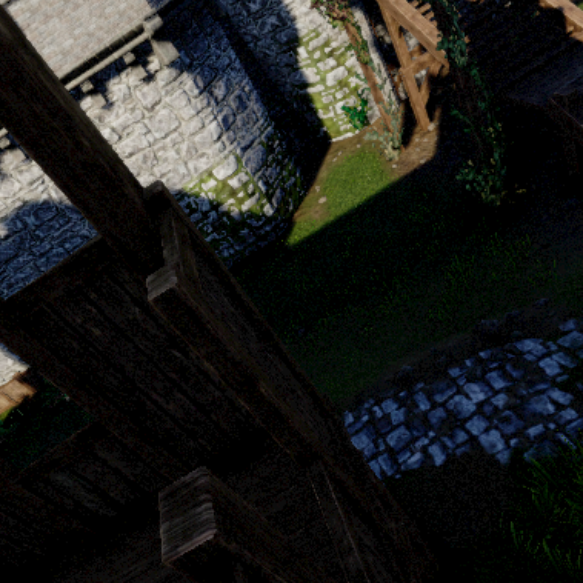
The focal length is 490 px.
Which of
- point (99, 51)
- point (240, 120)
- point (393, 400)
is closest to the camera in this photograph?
point (393, 400)

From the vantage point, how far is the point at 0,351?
1794 cm

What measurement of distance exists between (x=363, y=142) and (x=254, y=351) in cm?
1972

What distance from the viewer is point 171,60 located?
14147 mm

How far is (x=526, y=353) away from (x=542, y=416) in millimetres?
1184

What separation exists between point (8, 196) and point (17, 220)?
863 millimetres

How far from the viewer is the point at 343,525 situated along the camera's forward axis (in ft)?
6.93

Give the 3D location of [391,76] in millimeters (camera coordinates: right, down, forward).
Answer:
(4137, -9038, 20574)

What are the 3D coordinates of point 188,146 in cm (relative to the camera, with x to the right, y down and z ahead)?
(-343, -481, 1600)

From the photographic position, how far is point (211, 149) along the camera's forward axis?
1627 centimetres

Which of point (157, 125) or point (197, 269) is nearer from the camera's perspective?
point (197, 269)

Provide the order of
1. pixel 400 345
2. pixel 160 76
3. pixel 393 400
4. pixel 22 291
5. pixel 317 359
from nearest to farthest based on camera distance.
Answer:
1. pixel 22 291
2. pixel 393 400
3. pixel 400 345
4. pixel 317 359
5. pixel 160 76

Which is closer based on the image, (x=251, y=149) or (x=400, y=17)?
(x=400, y=17)

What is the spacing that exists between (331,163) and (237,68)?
590cm

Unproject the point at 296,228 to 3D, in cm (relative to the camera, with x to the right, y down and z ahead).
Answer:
(14, -242, 1854)

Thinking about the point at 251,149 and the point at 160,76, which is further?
the point at 251,149

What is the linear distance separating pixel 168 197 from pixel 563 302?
7.46 meters

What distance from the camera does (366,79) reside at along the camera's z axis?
56.4 feet

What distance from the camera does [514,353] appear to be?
727 centimetres

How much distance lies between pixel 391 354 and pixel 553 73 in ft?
29.4

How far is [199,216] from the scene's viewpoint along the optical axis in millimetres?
17369

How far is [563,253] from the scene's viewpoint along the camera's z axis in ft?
33.6

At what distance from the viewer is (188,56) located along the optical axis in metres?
15.1
